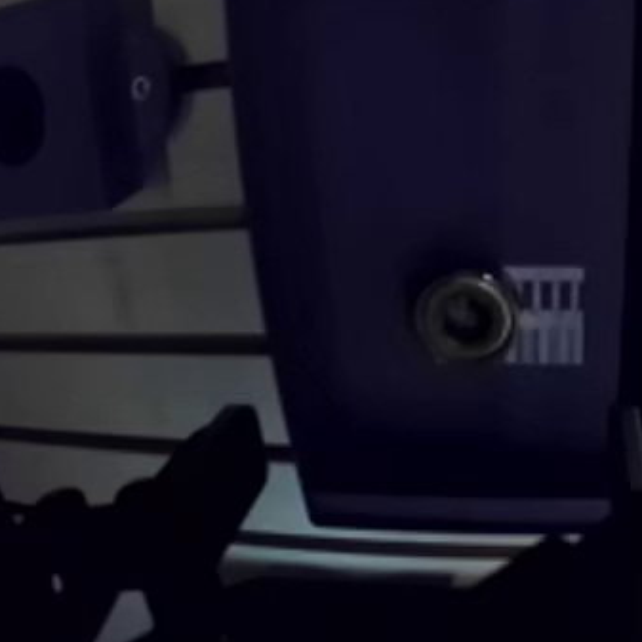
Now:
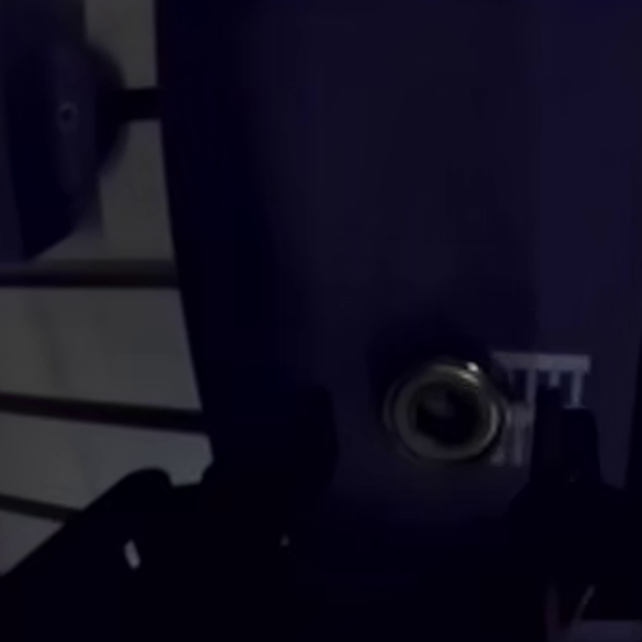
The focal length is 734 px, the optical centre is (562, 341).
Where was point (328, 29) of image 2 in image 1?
[366, 10]
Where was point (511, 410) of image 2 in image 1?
[521, 315]
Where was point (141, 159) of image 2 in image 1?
[206, 121]
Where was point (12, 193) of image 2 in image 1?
[96, 153]
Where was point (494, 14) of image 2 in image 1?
out of view
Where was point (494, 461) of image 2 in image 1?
[508, 360]
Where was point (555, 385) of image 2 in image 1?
[556, 293]
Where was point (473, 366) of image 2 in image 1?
[488, 276]
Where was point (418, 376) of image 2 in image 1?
[442, 287]
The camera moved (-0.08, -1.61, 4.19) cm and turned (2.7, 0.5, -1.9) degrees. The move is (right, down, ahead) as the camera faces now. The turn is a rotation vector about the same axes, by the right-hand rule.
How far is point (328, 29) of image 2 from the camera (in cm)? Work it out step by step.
In image 1: (366, 10)
Lens distortion: too large to triangulate
Depth by eye ≈ 15.6 cm
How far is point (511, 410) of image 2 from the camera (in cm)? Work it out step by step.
In image 1: (521, 315)
Lens distortion: small
Without the rotation = (521, 315) rotated by (-2.7, -0.5, 1.9) degrees = (515, 348)
Parallax in y = 348 - 410 = -62 px
Pixels from centre = 348 - 341 = 7 px
Depth = (focal length * move down - pixels from centre * move ahead) / parallax = (734 * (-1.61) - 7 * 4.19) / (-62) = (-1181.74 - 29.33) / (-62) = -1211.07 / (-62) = 19.5 cm
